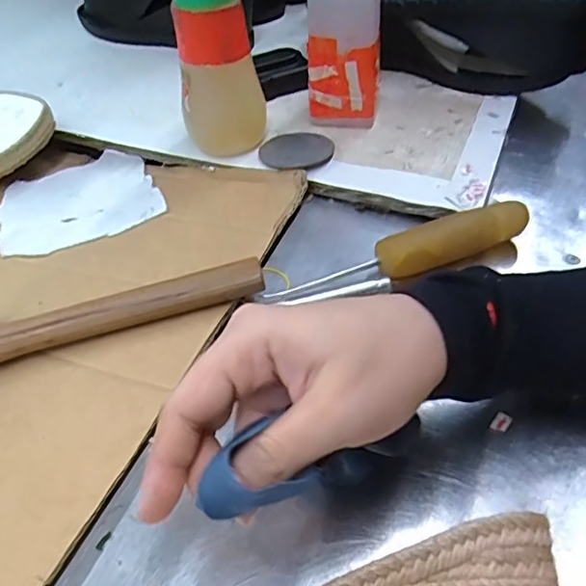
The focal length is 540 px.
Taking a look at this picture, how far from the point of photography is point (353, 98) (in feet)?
1.409

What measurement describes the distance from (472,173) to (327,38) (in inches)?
5.76

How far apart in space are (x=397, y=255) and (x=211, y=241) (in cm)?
13.0

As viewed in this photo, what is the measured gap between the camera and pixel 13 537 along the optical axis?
0.778 ft

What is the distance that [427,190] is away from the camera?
386 mm

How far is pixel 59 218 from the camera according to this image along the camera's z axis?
42.8 cm

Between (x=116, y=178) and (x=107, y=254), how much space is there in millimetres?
108

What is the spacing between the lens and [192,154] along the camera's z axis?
1.429 ft

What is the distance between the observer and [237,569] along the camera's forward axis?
23.5 centimetres

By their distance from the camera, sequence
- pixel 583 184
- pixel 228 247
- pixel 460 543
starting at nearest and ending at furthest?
1. pixel 460 543
2. pixel 228 247
3. pixel 583 184

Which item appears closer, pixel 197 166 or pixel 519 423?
pixel 519 423

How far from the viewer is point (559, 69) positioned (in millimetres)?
442

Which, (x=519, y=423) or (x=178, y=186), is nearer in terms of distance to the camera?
(x=519, y=423)

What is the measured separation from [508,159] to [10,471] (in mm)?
408

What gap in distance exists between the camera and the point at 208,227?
39.0 cm

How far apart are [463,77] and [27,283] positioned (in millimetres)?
391

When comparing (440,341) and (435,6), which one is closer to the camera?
(440,341)

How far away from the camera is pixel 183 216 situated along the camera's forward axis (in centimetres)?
40.3

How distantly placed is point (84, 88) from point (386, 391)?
0.473 metres

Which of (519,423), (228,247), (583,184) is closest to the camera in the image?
(519,423)

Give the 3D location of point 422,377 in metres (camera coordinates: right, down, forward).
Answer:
(0.047, 0.030, 0.195)

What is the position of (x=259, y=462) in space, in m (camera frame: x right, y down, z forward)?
(-0.011, 0.057, 0.182)

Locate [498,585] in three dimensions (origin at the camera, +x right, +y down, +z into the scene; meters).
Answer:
(0.068, 0.096, 0.177)
